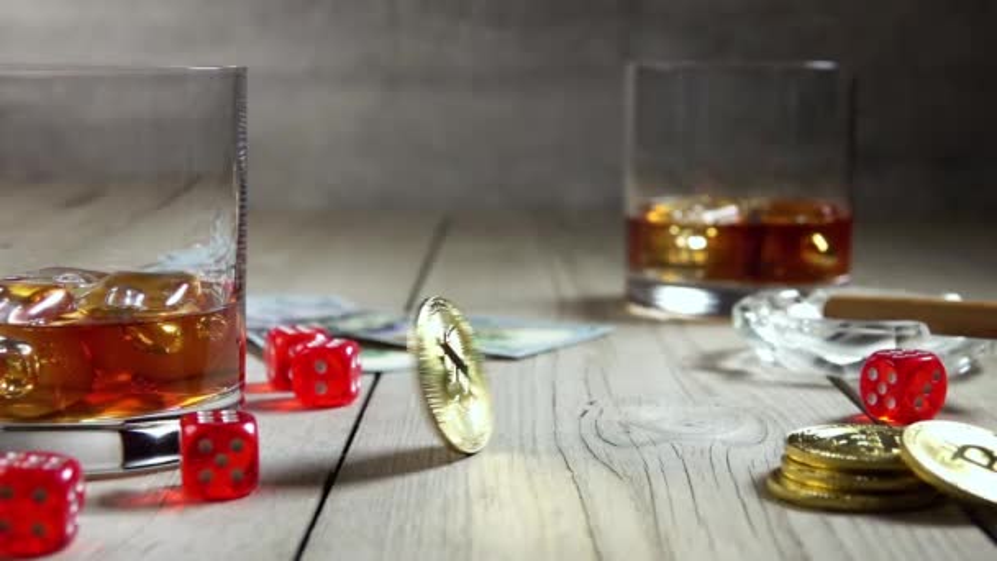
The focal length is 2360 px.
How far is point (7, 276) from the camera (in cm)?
60.3
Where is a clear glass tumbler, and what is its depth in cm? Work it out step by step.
Location: (733, 181)
Endpoints: (668, 315), (799, 63)
Span in pixels = sqrt((799 - 668)^2 + (315 - 63)^2) = 284 px
Physical span ≈ 10.2 cm
Depth = focal length * physical span / span in pixels = 2360 * 10.2 / 284 = 84.8 cm
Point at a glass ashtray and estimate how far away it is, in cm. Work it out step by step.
Location: (840, 342)
Endpoints: (735, 322), (991, 351)
Span in pixels = sqrt((991 - 735)^2 + (351 - 322)^2) = 258 px
Physical span ≈ 8.0 cm
Depth = focal length * physical span / span in pixels = 2360 * 8.0 / 258 = 73.2 cm
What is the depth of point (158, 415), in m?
0.608
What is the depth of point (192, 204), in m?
0.614
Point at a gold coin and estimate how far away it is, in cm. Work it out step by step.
Location: (845, 497)
Endpoints: (766, 486), (933, 502)
Span in pixels = sqrt((933 - 766)^2 + (502 - 486)^2) = 168 px
Physical span ≈ 4.2 cm
Depth = focal length * physical span / span in pixels = 2360 * 4.2 / 168 = 59.0 cm
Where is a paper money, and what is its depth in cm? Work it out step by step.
Location: (482, 327)
Endpoints: (315, 320), (610, 330)
Span in pixels = sqrt((610 - 315)^2 + (330 - 320)^2) = 295 px
Physical span ≈ 10.0 cm
Depth = focal length * physical span / span in pixels = 2360 * 10.0 / 295 = 80.0 cm
